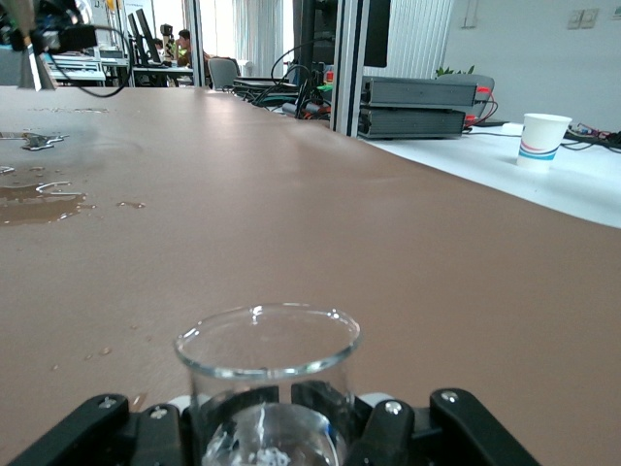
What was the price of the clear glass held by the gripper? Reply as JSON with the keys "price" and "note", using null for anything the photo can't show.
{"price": null, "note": "The photo can't show what the glass cost."}
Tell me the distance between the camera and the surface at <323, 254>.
29.7 cm
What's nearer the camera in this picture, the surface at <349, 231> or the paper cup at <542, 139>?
The surface at <349, 231>
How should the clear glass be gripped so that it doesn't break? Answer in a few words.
Gently, with light, even pressure
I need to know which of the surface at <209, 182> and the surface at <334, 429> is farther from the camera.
The surface at <209, 182>
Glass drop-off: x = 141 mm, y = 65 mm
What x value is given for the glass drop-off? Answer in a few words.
141 mm
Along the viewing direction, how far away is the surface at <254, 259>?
28.3 cm
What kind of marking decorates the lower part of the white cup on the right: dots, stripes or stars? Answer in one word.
Stripes
